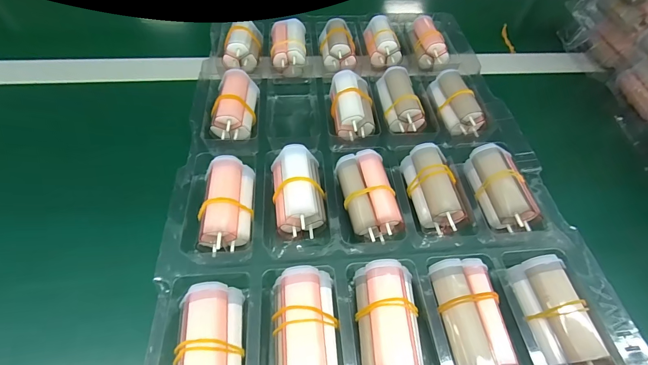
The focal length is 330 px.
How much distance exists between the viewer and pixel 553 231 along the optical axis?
0.739 ft

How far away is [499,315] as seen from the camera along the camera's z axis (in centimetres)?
18.7

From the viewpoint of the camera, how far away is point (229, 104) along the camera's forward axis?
27.8 cm

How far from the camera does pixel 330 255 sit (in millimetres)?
239

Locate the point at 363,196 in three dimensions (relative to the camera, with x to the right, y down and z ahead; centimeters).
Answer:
(2.8, 1.0, 23.2)

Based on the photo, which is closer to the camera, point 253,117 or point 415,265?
point 415,265

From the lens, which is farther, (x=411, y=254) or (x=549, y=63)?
(x=549, y=63)

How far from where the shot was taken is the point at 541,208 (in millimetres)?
234

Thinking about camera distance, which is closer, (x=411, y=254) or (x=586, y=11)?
(x=411, y=254)

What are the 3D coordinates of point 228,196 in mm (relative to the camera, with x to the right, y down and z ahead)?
(-66, 10, 228)

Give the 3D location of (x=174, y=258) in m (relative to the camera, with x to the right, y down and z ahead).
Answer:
(-0.094, 0.047, 0.208)

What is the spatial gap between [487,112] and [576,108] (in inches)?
6.39

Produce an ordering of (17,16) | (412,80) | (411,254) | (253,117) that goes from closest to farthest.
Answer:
(411,254) < (253,117) < (412,80) < (17,16)

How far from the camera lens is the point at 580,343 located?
17.6 cm

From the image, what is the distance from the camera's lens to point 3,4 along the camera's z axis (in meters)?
1.173

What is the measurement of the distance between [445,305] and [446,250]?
0.059 metres

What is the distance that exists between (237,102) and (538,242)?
0.260 metres

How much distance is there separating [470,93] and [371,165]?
127 mm

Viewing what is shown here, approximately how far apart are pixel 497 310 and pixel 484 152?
0.120m

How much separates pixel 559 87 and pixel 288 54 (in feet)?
1.086

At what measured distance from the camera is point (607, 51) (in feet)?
1.204

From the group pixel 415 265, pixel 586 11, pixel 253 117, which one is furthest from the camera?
pixel 586 11

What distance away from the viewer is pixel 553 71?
0.394 metres
